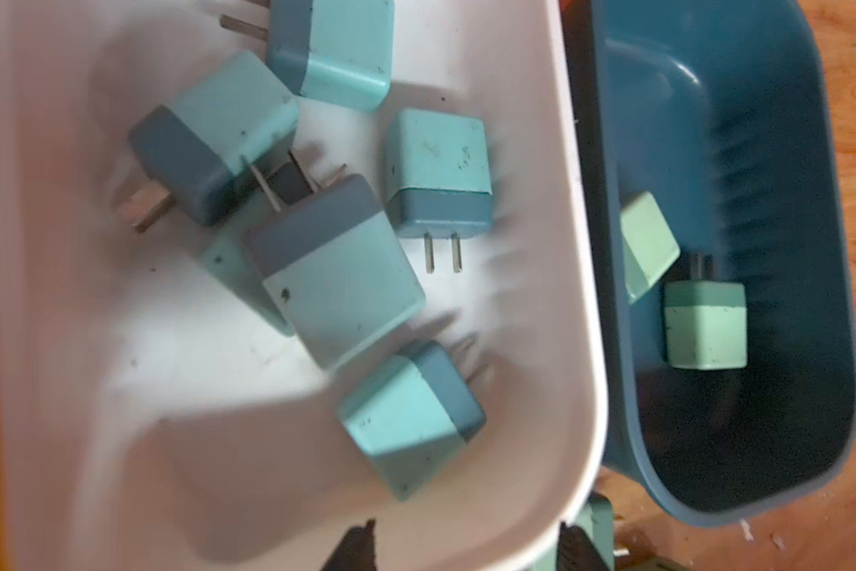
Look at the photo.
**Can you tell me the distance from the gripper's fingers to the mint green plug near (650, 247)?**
Roughly 7.2 in

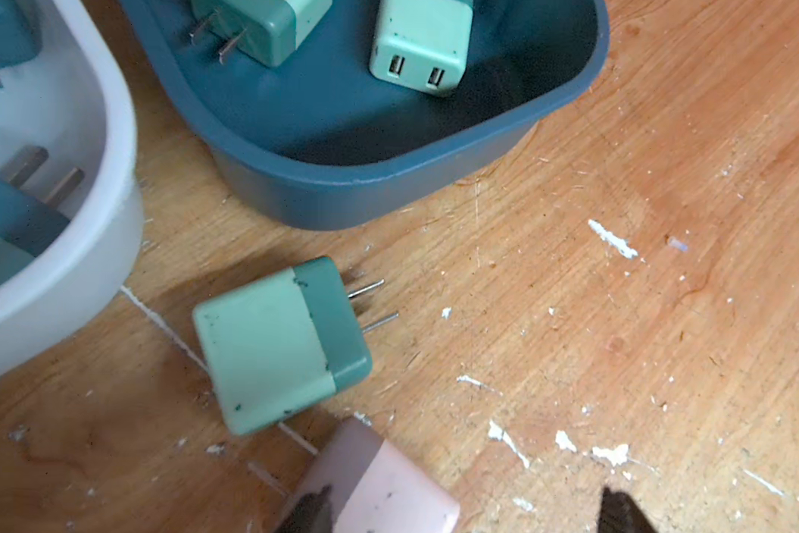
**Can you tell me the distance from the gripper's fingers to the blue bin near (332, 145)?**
Roughly 6.1 in

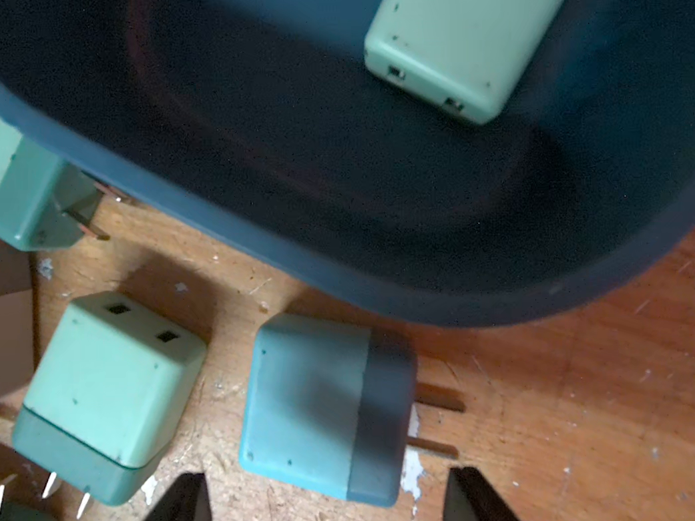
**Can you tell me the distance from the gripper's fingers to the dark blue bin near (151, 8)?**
Roughly 5.7 in

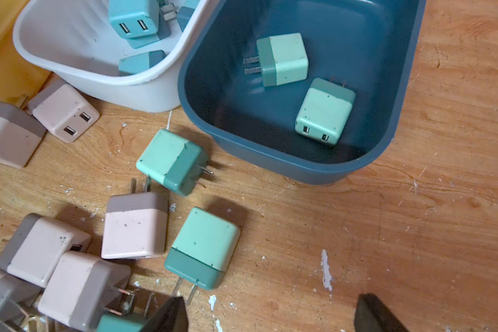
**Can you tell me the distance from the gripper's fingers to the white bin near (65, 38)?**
Roughly 12.8 in

